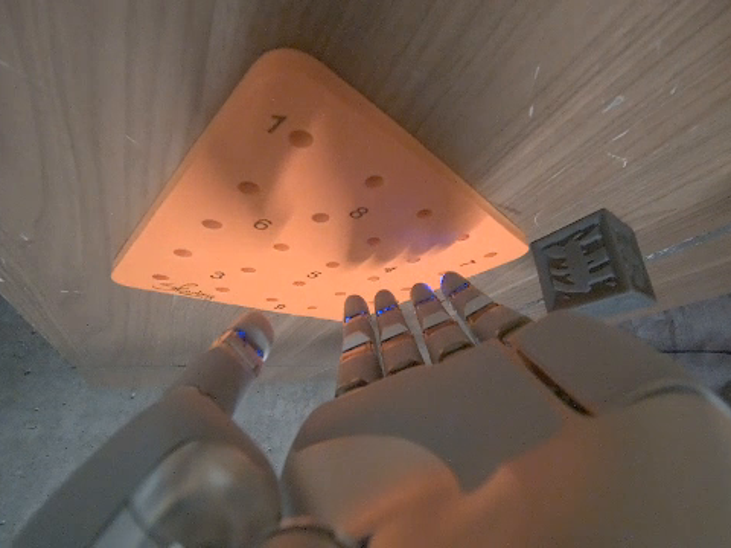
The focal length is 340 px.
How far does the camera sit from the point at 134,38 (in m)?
0.11

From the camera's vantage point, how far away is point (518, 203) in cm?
19.9

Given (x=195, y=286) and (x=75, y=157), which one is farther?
(x=195, y=286)

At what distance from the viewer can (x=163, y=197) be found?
0.17 metres

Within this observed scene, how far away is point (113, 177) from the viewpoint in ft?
0.55

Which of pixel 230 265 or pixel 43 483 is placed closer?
pixel 230 265

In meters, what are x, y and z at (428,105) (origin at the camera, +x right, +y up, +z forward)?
(0.026, 0.062, 0.135)

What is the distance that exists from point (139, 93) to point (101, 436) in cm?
75.2

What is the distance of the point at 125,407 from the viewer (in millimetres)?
700

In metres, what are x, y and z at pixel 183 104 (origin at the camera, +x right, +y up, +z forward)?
(-0.066, 0.057, 0.134)

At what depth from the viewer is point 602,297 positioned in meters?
0.20

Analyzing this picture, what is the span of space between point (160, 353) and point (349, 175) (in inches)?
17.44

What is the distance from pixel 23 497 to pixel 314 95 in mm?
823

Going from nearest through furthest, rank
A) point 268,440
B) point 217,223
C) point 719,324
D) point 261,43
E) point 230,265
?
point 261,43 → point 217,223 → point 230,265 → point 719,324 → point 268,440

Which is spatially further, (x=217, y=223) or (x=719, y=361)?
(x=719, y=361)

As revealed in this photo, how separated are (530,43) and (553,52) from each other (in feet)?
0.03

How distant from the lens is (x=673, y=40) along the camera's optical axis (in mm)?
112

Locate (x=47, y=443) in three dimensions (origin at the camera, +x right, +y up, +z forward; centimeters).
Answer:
(-54.3, -27.1, 63.7)

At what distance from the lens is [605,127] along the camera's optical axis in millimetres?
146

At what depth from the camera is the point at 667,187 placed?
7.46 inches

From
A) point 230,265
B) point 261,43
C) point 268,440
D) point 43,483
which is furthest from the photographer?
point 268,440

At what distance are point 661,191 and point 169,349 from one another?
52.7cm

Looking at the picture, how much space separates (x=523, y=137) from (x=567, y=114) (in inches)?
0.75
